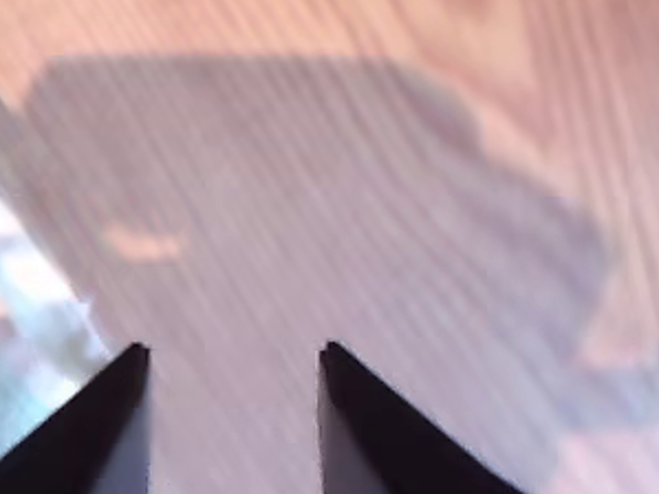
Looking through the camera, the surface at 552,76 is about 235 mm away.
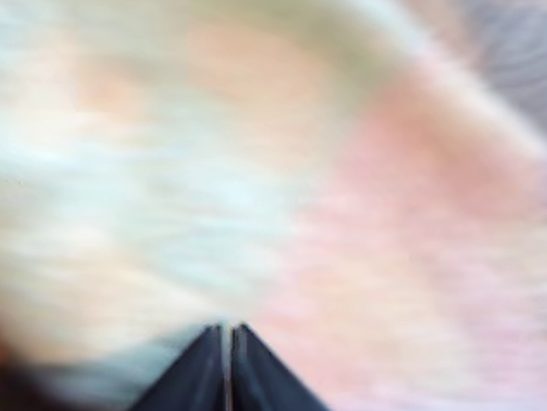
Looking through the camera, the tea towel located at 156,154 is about 149 mm away.
